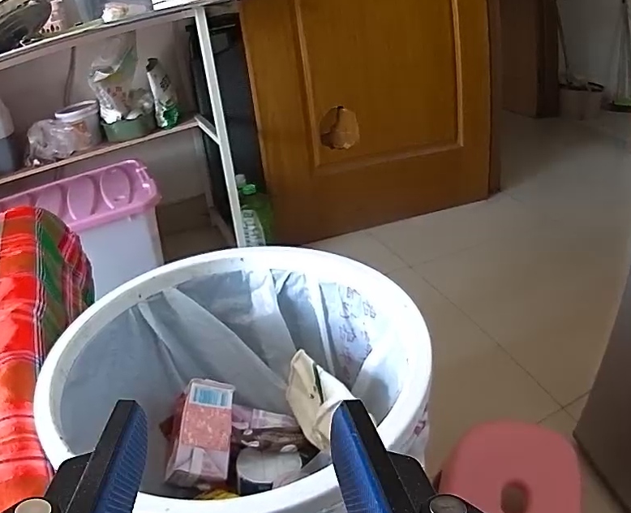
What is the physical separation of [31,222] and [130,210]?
1.647ft

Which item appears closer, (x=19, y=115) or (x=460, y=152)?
(x=19, y=115)

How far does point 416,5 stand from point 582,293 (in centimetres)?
88.8

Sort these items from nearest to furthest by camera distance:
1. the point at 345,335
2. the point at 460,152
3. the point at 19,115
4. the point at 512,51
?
1. the point at 345,335
2. the point at 19,115
3. the point at 460,152
4. the point at 512,51

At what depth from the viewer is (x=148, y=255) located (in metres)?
1.090

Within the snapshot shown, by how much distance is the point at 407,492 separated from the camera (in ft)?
0.274

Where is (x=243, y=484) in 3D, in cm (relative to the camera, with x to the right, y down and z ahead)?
(-4.5, 15.3, 30.9)

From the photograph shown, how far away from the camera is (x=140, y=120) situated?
126.0 cm

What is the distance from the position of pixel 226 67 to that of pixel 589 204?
51.87 inches

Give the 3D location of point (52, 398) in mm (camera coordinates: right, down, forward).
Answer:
(-153, 83, 256)

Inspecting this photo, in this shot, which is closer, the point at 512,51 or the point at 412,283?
the point at 412,283

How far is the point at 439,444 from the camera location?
2.675 feet

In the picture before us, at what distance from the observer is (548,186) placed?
1.762 metres

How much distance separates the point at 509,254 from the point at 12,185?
142.1cm

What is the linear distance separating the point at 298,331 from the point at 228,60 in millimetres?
1117

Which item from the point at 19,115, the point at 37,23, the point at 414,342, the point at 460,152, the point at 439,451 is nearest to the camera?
the point at 414,342

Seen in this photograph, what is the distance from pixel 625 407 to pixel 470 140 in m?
1.074

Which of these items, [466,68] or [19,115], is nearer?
[19,115]

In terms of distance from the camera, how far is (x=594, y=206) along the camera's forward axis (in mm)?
1606

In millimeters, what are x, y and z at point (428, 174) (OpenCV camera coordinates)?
(355, -253, 1518)

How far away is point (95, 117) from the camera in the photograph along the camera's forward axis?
4.065ft

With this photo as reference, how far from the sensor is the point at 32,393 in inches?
10.66

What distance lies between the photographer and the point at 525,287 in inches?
47.55
